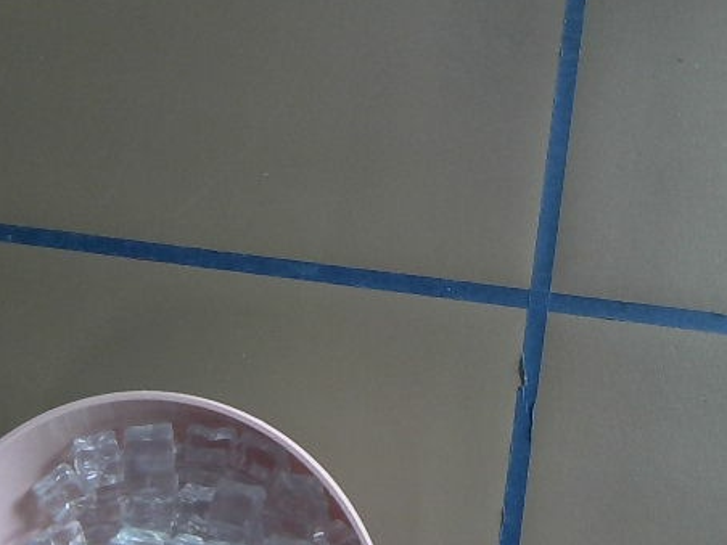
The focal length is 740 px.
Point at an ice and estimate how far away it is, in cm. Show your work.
Location: (95, 455)
Edges: (91, 434), (103, 486)
Apparent size = sqrt((103 - 91)**2 + (486 - 434)**2) = 53 px
Actual size ~ 2.5 cm
Distance = focal length * actual size / apparent size = 740 * 2.5 / 53 = 34.9 cm
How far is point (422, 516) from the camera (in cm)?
37.7
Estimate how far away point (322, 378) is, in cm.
38.9
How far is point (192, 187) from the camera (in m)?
0.406
